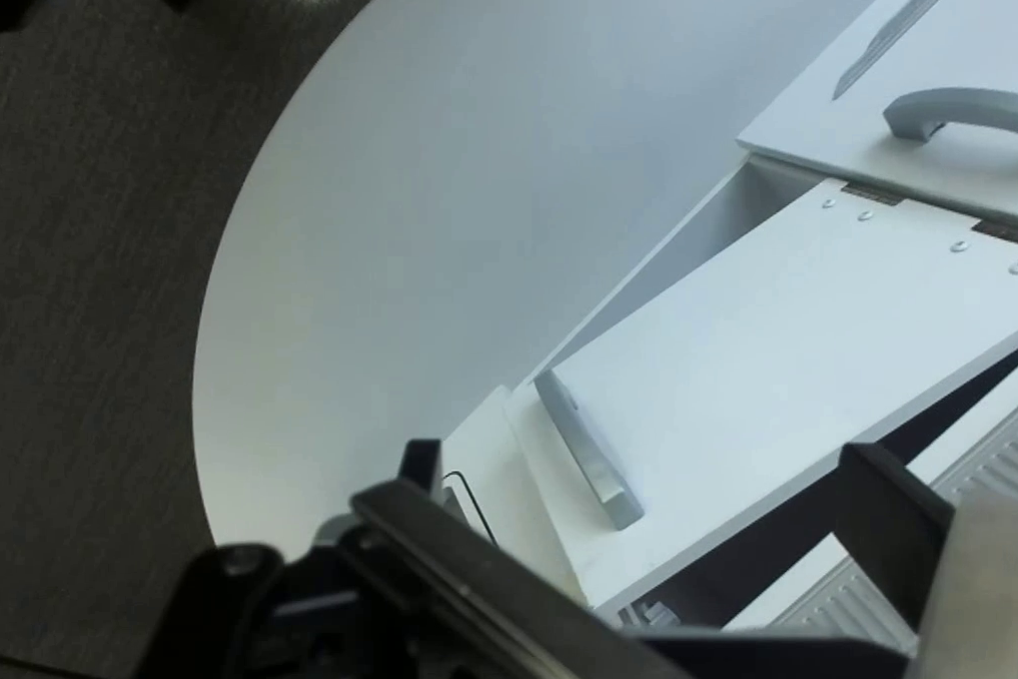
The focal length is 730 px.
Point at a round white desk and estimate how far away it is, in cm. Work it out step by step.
Location: (340, 301)
Edge pixels: (324, 55), (588, 315)
Size in the image = √((588 - 324)² + (315 - 55)²) = 371 px
Physical size ≈ 27.7 cm
Distance = focal length · physical size / size in the image = 730 · 27.7 / 371 = 54.5 cm
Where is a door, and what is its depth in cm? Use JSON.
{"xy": [759, 372], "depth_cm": 34.0}
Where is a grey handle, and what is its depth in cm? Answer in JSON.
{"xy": [595, 455], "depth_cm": 32.2}
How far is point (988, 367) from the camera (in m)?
0.286
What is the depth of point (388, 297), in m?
0.565
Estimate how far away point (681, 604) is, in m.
0.346
